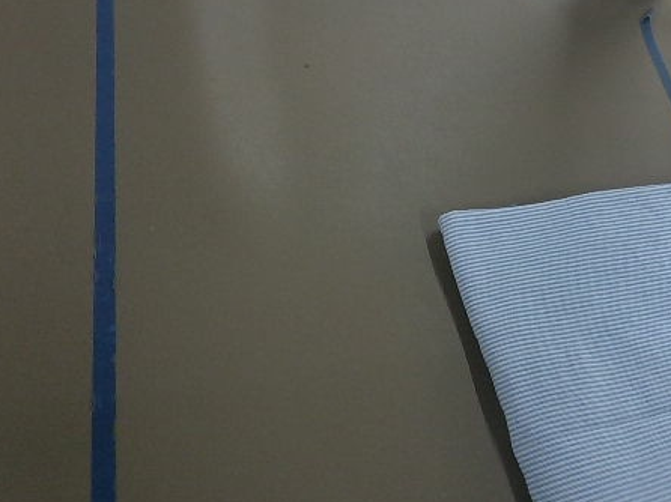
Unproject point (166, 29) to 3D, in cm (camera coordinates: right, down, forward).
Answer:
(-10.4, -13.6, 43.2)

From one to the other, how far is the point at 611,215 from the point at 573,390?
0.126 meters

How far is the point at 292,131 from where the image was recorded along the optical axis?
0.417 m

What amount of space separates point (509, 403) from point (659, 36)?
345mm

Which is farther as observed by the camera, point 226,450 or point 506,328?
point 506,328

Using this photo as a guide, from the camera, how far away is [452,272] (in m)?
0.395

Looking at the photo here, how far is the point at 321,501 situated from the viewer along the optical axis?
1.061 ft

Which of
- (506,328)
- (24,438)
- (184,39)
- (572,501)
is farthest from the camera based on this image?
(184,39)

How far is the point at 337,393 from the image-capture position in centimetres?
34.8

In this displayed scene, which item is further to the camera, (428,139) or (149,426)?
(428,139)

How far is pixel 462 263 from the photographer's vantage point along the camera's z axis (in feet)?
1.307

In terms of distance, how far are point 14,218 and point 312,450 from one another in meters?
0.186

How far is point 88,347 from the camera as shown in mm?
334

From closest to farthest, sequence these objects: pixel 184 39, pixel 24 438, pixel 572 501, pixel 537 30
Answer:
pixel 24 438 → pixel 572 501 → pixel 184 39 → pixel 537 30

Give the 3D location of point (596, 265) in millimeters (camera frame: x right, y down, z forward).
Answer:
(156, 9, 411)

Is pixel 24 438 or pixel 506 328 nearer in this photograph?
pixel 24 438

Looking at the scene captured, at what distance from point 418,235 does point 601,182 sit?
0.140 metres

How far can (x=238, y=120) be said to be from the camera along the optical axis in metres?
0.412

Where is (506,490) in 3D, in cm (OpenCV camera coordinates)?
(8.4, 11.8, 34.3)

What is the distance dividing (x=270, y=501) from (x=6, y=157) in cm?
22.0

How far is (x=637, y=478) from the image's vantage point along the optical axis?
0.352 metres

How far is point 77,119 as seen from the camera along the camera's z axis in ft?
1.278

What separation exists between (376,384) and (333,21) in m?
0.248
